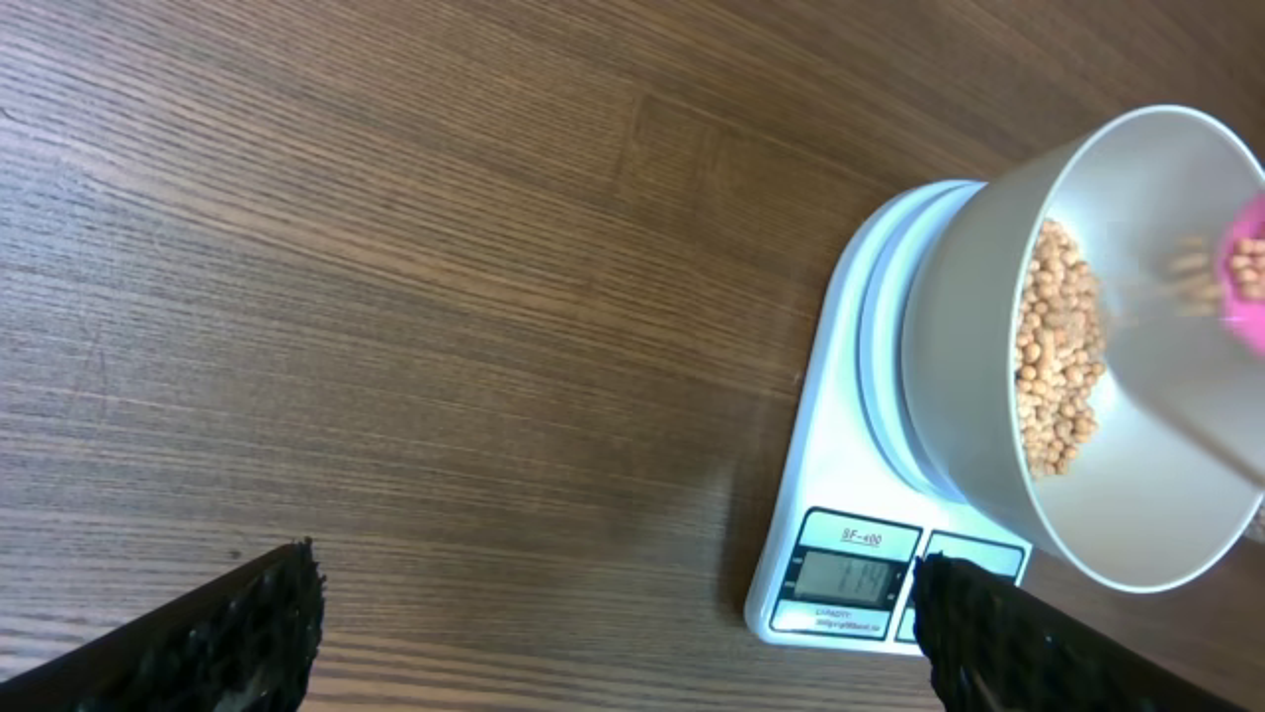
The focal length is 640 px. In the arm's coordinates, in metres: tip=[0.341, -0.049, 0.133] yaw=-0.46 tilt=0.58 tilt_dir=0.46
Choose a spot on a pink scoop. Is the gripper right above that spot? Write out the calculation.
Pink scoop: pixel (1236, 309)
Going straight down, the gripper lands at: (479, 449)
Error right in the image ≈ 0.290 m
Error up in the image ≈ 0.055 m
Image right, in the arm's axes = (cos(yaw), sin(yaw)) = (cos(-0.46), sin(-0.46)) = (0.896, -0.444)
Image up, in the arm's axes = (-sin(yaw), cos(yaw)) = (0.444, 0.896)
Move = error right · image right + error up · image up = 0.290 · (0.896, -0.444) + 0.055 · (0.444, 0.896) = (0.284, -0.079) m
Target = tip + move = (0.341, -0.049) + (0.284, -0.079) = (0.625, -0.128) m
Length of the move = √(0.284² + (-0.079)²) = 0.295 m
Lined up (within 0.02 m)? 0.295 ≥ 0.02, so no
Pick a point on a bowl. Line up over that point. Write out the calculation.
Bowl: pixel (1149, 184)
Going straight down, the gripper lands at: (479, 449)
Error right in the image ≈ 0.251 m
Error up in the image ≈ 0.106 m
Image right, in the arm's axes = (cos(yaw), sin(yaw)) = (cos(-0.46), sin(-0.46)) = (0.896, -0.444)
Image up, in the arm's axes = (-sin(yaw), cos(yaw)) = (0.444, 0.896)
Move = error right · image right + error up · image up = 0.251 · (0.896, -0.444) + 0.106 · (0.444, 0.896) = (0.272, -0.016) m
Target = tip + move = (0.341, -0.049) + (0.272, -0.016) = (0.613, -0.065) m
Length of the move = √(0.272² + (-0.016)²) = 0.272 m
Lined up already (within 0.02 m)? 0.272 ≥ 0.02, so no
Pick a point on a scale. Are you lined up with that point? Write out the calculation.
Scale: pixel (872, 513)
Going straight down, the gripper lands at: (479, 449)
Error right in the image ≈ 0.160 m
Error up in the image ≈ -0.031 m
Image right, in the arm's axes = (cos(yaw), sin(yaw)) = (cos(-0.46), sin(-0.46)) = (0.896, -0.444)
Image up, in the arm's axes = (-sin(yaw), cos(yaw)) = (0.444, 0.896)
Move = error right · image right + error up · image up = 0.160 · (0.896, -0.444) + (-0.031) · (0.444, 0.896) = (0.130, -0.099) m
Target = tip + move = (0.341, -0.049) + (0.130, -0.099) = (0.471, -0.148) m
Length of the move = √(0.130² + (-0.099)²) = 0.163 m
Lined up (within 0.02 m)? 0.163 ≥ 0.02, so no
